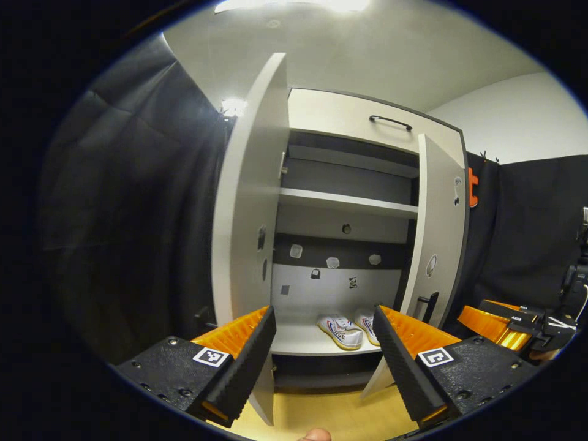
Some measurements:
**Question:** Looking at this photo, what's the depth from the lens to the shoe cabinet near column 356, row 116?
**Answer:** About 395 mm from the camera.

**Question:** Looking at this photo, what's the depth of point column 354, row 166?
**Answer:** About 660 mm from the camera.

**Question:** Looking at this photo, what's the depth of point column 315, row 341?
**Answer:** About 456 mm from the camera.

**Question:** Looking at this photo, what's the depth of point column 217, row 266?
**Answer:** About 137 mm from the camera.

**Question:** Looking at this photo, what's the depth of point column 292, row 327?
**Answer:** About 529 mm from the camera.

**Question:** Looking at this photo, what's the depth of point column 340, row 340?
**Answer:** About 414 mm from the camera.

